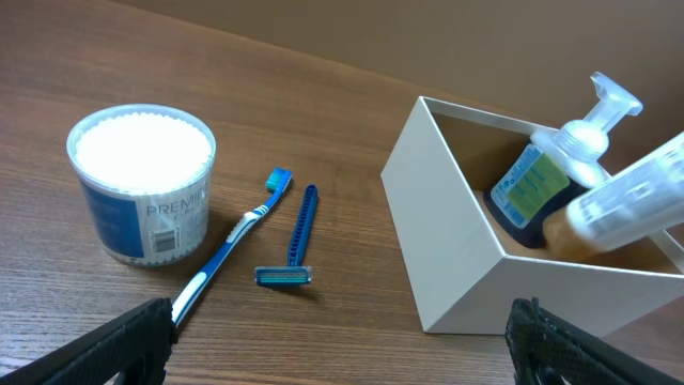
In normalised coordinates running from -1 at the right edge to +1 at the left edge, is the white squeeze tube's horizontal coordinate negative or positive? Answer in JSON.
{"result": "negative"}
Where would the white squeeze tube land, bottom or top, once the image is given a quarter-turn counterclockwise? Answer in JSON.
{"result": "top"}
